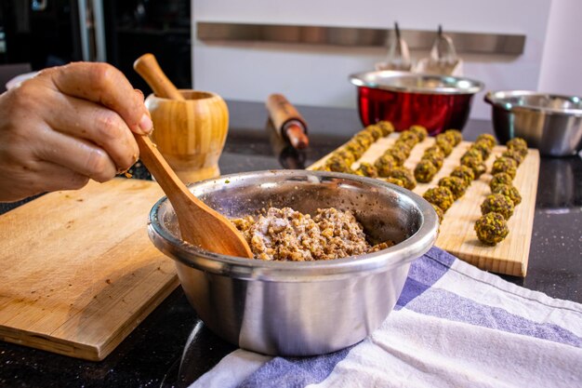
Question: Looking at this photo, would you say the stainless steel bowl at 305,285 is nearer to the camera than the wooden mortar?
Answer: yes

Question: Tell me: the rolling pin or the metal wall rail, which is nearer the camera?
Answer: the rolling pin

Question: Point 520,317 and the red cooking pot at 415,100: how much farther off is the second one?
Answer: 1.9 feet

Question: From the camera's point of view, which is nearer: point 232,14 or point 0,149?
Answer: point 0,149

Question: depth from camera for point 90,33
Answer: 7.6 feet

